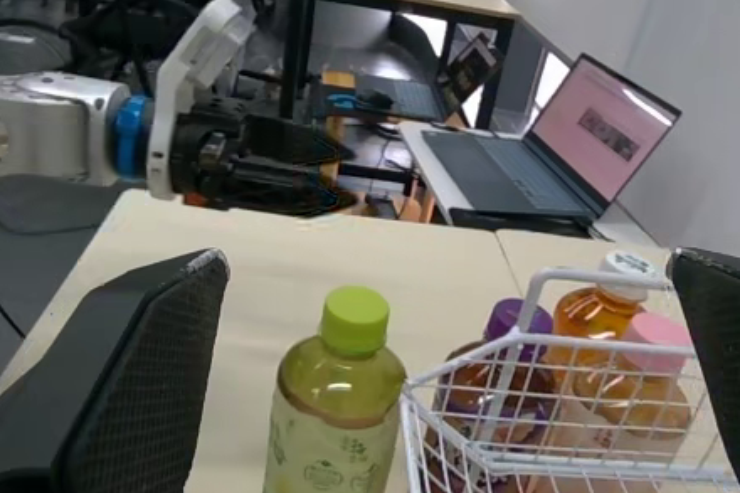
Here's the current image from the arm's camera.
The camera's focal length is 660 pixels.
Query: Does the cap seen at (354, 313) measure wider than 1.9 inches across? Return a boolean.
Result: false
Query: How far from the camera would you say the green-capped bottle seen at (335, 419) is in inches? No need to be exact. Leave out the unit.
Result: 12
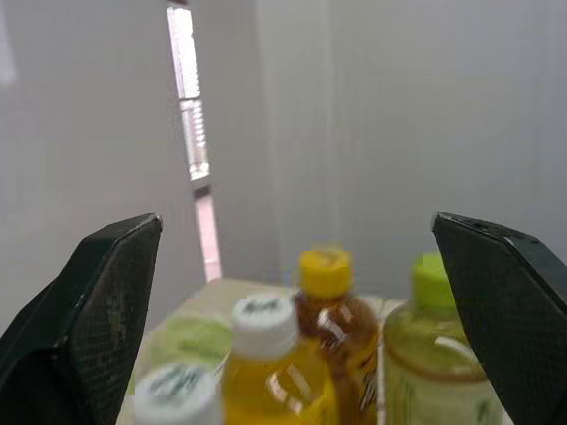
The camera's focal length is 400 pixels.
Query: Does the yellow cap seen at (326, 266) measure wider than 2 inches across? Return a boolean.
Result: false
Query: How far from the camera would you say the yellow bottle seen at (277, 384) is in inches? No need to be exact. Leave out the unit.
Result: 7
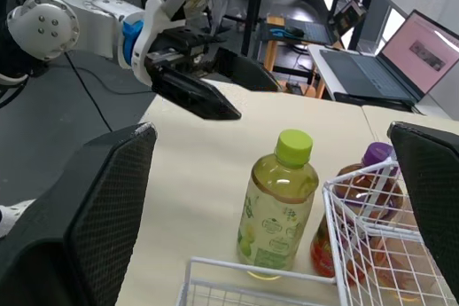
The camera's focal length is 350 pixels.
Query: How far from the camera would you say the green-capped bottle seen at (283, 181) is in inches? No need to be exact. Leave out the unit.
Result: 12
